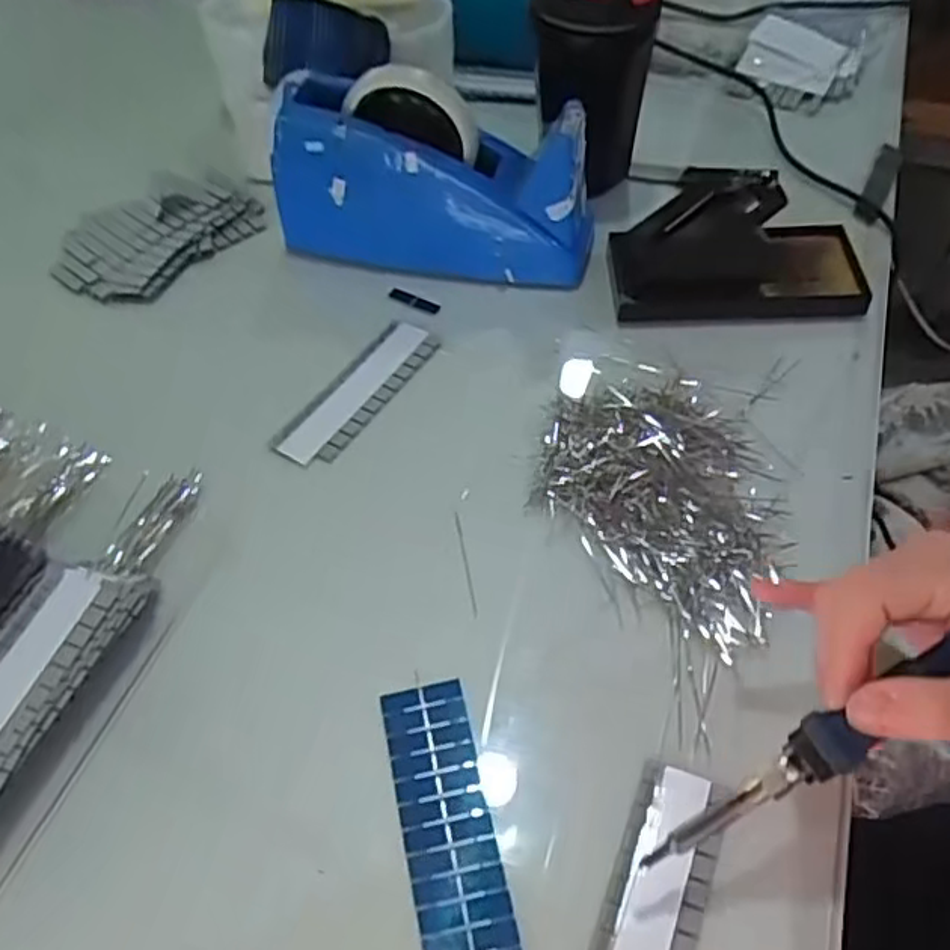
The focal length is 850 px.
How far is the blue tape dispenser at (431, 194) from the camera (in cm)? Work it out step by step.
Edge pixels: (270, 164), (587, 200)
Actual span ≈ 21.3 cm
Apparent span = √((587 − 270)² + (200 − 164)²) = 319 px
Distance = focal length × actual span ÷ apparent span = 850 × 21.3 ÷ 319 = 56.8 cm
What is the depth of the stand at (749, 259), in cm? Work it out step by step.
Edge pixels: (607, 247), (849, 240)
Actual span ≈ 15.6 cm
Apparent span = √((849 − 607)² + (247 − 240)²) = 242 px
Distance = focal length × actual span ÷ apparent span = 850 × 15.6 ÷ 242 = 54.8 cm
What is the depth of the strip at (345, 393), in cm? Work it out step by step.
Edge pixels: (291, 462), (424, 329)
Actual span ≈ 11.6 cm
Apparent span = √((424 − 291)² + (462 − 329)²) = 188 px
Distance = focal length × actual span ÷ apparent span = 850 × 11.6 ÷ 188 = 52.4 cm
